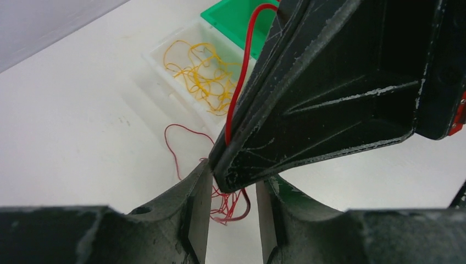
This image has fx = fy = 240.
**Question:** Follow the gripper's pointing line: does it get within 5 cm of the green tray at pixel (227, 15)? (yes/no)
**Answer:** no

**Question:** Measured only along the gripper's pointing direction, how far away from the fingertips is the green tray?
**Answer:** Around 35.5 cm forward.

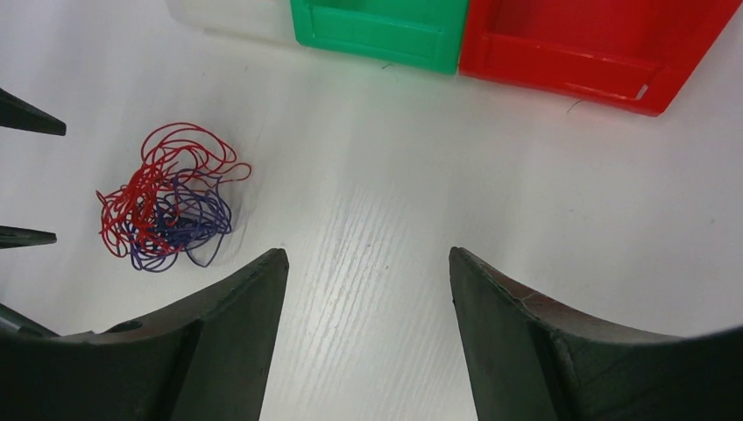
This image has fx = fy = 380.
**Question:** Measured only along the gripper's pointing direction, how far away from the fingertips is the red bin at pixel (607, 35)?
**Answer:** Around 16.7 cm forward.

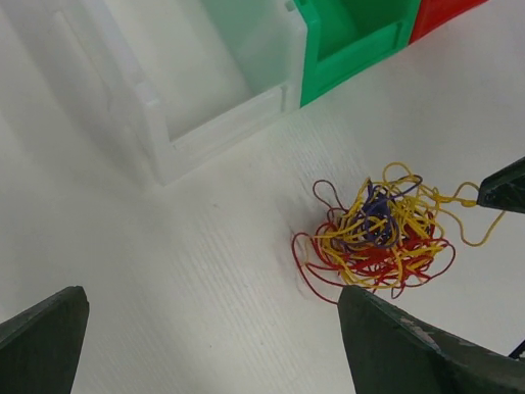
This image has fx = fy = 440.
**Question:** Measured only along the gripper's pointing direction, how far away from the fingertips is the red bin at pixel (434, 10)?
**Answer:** Around 28.2 cm forward.

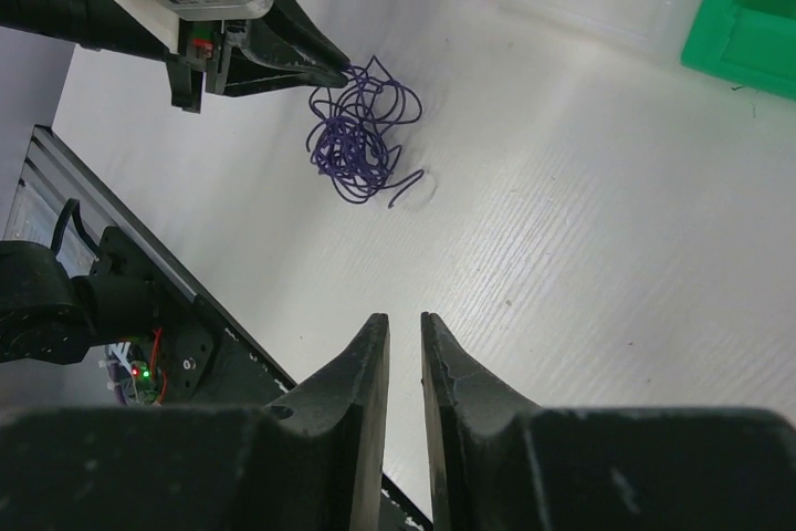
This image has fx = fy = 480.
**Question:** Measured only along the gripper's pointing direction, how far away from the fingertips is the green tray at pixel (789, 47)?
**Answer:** Around 10.4 cm forward.

